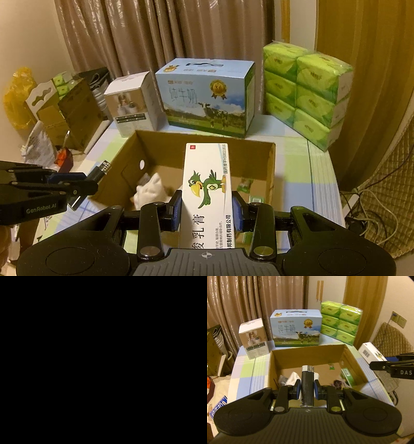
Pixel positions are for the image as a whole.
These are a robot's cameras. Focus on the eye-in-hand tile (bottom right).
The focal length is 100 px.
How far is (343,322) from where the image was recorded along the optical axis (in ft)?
1.818

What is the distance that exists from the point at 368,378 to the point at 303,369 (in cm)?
44.1

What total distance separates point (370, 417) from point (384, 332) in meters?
0.960

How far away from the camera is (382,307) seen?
63.8 cm

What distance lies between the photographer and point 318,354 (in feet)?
1.440

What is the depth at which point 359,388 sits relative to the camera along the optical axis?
30.0cm

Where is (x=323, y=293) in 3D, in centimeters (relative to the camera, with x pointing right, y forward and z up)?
(15.0, 75.6, 62.1)

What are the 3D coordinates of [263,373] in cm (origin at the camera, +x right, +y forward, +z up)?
(-22.2, 44.4, -7.7)

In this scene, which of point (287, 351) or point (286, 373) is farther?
point (286, 373)

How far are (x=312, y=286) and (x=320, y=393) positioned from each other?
123.6cm

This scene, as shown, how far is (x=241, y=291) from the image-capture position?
0.794m

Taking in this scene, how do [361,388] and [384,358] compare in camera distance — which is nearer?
[384,358]

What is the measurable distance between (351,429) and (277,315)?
525 millimetres

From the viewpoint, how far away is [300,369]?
18.63 inches

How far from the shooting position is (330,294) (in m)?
0.666

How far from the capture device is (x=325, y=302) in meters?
0.547

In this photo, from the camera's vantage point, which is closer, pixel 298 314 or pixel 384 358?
pixel 384 358
